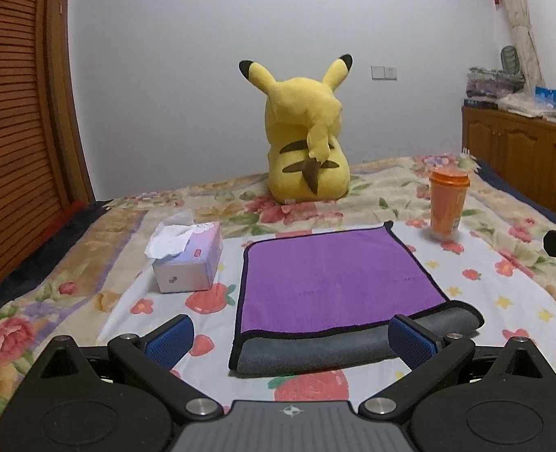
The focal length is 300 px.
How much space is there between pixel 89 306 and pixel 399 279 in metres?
0.53

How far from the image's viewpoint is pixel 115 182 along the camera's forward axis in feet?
5.79

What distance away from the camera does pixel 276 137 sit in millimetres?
827

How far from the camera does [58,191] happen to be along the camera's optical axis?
2.511 feet

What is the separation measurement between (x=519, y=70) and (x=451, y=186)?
1818mm

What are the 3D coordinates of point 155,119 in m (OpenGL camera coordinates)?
(-0.739, 0.644, -1.636)

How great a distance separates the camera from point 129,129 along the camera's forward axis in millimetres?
1642

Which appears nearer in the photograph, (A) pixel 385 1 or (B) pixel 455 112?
(A) pixel 385 1

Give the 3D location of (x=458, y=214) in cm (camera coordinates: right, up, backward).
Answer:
(33.6, 2.8, -49.4)

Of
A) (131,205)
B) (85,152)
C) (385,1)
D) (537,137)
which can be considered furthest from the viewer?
(85,152)

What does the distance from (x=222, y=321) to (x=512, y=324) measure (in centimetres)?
39.4

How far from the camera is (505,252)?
48.1cm

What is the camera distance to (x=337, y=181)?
0.80 metres

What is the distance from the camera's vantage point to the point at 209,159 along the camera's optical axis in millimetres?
1758

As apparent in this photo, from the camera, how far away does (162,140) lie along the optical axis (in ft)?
5.55

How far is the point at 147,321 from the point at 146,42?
1728 mm

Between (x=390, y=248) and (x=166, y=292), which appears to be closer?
(x=166, y=292)

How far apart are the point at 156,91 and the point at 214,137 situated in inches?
18.57

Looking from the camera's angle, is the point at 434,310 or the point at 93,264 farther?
the point at 93,264

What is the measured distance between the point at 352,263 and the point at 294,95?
0.46 meters

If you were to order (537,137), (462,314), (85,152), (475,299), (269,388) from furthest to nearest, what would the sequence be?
(85,152), (537,137), (475,299), (462,314), (269,388)

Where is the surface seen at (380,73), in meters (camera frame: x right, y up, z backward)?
(0.603, 0.939, -1.599)

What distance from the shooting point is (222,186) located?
3.427 ft
